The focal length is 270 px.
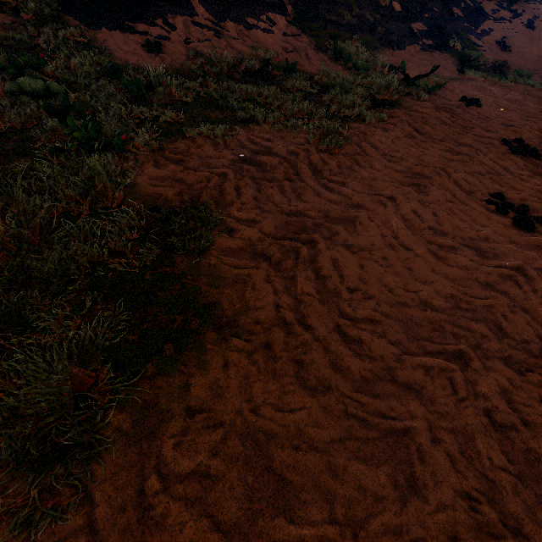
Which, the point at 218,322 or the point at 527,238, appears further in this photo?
the point at 527,238

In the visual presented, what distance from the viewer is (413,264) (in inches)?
95.4

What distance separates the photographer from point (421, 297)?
2.15 m

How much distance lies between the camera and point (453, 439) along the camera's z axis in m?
1.49

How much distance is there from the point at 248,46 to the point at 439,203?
645cm

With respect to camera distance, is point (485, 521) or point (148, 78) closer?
point (485, 521)

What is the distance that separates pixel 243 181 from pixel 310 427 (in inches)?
98.0

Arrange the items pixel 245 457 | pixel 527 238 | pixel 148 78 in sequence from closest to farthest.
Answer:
pixel 245 457, pixel 527 238, pixel 148 78

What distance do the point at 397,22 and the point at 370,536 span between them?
14450mm

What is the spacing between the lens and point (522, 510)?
1.29 metres

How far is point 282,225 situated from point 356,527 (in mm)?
2138

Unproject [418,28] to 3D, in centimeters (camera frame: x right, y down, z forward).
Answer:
(568, -932, 1041)

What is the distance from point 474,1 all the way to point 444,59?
594 centimetres

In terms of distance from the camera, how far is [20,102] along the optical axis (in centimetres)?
372

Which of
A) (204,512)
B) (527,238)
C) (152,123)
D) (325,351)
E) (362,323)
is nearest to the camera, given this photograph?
(204,512)

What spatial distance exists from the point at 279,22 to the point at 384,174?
23.4 feet

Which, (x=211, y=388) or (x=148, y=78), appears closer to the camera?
(x=211, y=388)

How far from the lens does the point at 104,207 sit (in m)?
2.46

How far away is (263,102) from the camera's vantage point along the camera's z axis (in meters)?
5.02

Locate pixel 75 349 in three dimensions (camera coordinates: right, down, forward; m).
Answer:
(-1.08, 0.43, 1.49)

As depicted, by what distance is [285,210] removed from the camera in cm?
277

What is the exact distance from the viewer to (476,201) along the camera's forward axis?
3.39 meters

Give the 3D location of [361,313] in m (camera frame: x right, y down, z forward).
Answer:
(0.66, 0.31, 1.97)
